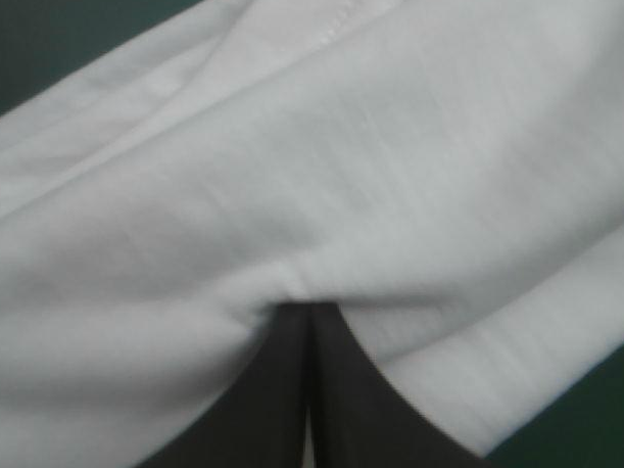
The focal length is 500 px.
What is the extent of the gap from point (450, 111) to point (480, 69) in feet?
0.043

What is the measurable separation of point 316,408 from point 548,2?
0.109m

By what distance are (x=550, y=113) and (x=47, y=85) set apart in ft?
0.382

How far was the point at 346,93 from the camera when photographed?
113 mm

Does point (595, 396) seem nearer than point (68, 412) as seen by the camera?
No

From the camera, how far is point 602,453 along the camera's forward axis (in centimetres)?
14.8

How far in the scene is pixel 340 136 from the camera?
114mm

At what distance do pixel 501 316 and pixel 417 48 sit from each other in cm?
7.1

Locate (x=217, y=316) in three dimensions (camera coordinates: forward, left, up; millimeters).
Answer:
(114, 21, -18)

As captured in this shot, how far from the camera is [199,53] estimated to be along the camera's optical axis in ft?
0.373

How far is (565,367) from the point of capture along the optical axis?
133mm

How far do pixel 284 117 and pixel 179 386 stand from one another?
0.065m

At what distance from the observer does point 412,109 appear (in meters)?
0.117

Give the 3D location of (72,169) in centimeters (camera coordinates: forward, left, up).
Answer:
(10.9, 5.2, 1.4)

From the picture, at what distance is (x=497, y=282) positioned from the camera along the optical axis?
0.408ft

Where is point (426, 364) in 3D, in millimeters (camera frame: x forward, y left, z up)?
(130, -29, -33)

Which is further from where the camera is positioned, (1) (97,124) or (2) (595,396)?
(2) (595,396)

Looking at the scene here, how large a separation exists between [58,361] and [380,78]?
0.093 m

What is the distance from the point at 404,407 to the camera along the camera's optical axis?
7.7 centimetres

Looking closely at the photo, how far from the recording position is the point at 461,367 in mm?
131
